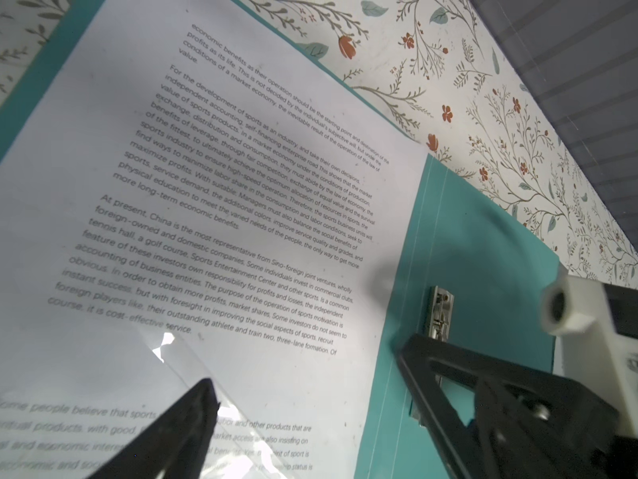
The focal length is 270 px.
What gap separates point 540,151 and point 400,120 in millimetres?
259

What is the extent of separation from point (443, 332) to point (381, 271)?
79 mm

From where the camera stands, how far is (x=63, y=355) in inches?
4.87

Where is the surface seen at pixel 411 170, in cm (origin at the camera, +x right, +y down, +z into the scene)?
(8.0, -5.5, 22.4)

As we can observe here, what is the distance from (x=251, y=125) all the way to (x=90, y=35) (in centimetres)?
7.7

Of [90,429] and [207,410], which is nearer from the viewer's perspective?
[207,410]

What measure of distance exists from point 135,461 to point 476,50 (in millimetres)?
397

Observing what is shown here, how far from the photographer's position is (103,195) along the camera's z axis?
134 mm

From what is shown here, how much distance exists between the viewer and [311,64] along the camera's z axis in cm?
19.0

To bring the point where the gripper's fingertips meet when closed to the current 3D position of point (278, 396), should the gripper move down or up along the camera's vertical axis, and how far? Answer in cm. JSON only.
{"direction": "down", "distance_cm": 3.4}

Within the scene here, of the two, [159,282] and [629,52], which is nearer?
[159,282]

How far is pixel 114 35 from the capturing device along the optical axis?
142 millimetres

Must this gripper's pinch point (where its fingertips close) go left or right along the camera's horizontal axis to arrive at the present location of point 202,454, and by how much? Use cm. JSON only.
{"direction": "left", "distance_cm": 4.5}

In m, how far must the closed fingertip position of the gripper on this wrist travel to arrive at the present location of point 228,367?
0.081

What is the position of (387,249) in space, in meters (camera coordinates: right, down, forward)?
(0.054, 0.007, 0.205)

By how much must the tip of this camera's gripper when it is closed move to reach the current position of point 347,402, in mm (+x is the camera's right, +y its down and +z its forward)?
(11, 50, 84)

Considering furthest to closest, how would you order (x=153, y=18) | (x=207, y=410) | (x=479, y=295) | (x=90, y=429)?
(x=479, y=295), (x=153, y=18), (x=90, y=429), (x=207, y=410)

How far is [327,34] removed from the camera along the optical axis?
199 millimetres

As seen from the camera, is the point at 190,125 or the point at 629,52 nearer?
the point at 190,125

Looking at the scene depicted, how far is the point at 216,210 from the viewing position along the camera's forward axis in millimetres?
155

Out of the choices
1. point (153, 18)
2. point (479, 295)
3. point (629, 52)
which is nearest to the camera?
point (153, 18)

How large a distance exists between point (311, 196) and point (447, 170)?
0.145m

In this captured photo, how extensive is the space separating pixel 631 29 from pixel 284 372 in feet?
1.635

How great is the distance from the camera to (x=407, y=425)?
7.79 inches

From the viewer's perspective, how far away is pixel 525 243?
0.970ft

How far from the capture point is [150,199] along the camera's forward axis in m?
0.142

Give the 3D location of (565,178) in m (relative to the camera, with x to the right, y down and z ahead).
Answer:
(0.371, -0.085, 0.368)
